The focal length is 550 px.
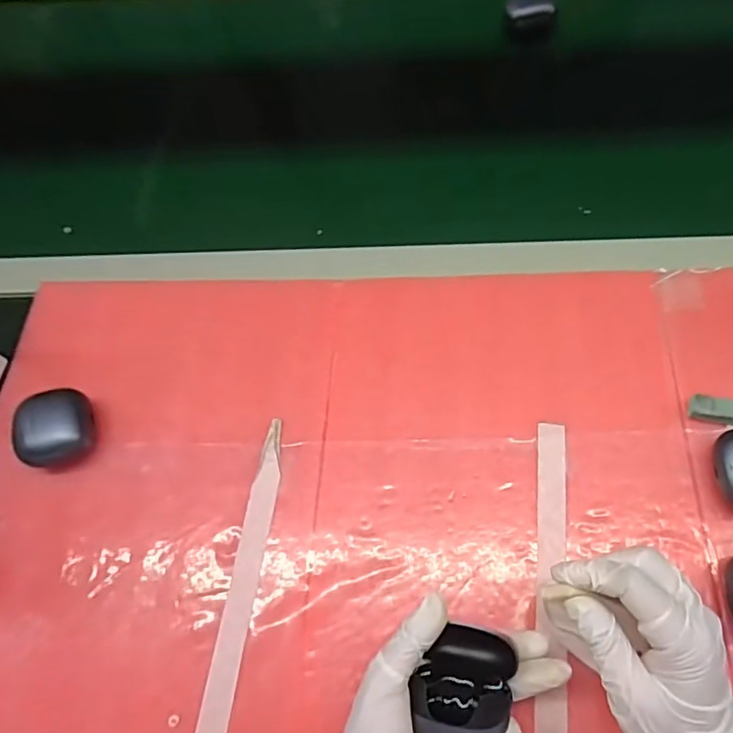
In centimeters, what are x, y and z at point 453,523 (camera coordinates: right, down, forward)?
(6.2, 11.0, 37.4)

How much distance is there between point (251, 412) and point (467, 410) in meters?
0.166

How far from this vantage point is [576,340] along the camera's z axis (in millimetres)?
421

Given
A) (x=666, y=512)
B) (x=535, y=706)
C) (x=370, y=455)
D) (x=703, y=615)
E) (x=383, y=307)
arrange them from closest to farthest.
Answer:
1. (x=703, y=615)
2. (x=535, y=706)
3. (x=666, y=512)
4. (x=370, y=455)
5. (x=383, y=307)

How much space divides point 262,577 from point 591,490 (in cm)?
23.4

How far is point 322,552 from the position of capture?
15.14 inches

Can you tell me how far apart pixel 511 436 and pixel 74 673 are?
0.329 metres

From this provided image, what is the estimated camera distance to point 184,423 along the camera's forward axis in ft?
1.496

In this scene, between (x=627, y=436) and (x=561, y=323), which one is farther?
(x=561, y=323)

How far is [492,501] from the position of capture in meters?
0.375

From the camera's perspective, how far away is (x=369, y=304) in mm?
471

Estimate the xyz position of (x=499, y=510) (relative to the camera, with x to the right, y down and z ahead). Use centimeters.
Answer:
(9.5, 10.2, 37.1)

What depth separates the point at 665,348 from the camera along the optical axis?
0.400 m

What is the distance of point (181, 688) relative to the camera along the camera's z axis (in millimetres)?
364

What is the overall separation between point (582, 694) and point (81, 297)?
0.490 meters

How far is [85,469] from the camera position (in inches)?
17.86

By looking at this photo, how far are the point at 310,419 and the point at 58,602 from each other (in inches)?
8.18

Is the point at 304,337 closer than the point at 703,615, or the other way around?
the point at 703,615

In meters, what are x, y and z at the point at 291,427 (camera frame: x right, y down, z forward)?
(-0.053, 0.049, 0.435)

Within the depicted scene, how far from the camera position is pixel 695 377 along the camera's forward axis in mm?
385

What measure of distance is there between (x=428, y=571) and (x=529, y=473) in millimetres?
98

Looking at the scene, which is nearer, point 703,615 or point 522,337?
point 703,615

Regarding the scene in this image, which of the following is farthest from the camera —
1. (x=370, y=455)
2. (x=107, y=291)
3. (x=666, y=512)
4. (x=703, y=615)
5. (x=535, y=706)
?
(x=107, y=291)
